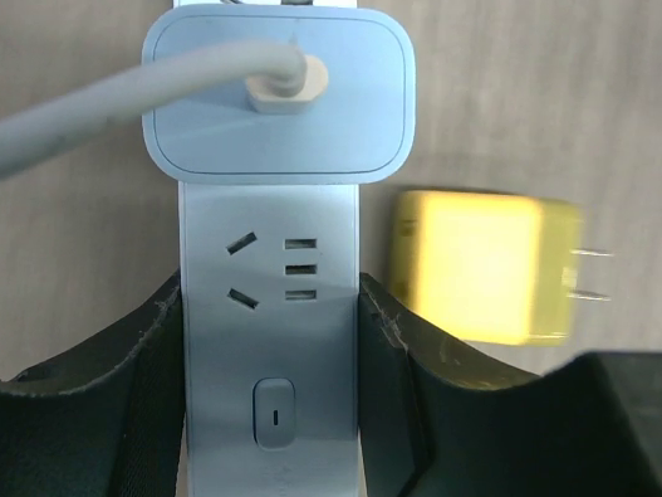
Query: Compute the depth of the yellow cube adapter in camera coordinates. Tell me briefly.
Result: 132 millimeters, roughly.
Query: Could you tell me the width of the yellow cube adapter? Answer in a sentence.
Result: I'd estimate 51 millimeters.
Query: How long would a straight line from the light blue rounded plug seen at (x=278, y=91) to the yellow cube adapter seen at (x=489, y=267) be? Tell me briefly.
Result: Just about 75 millimeters.
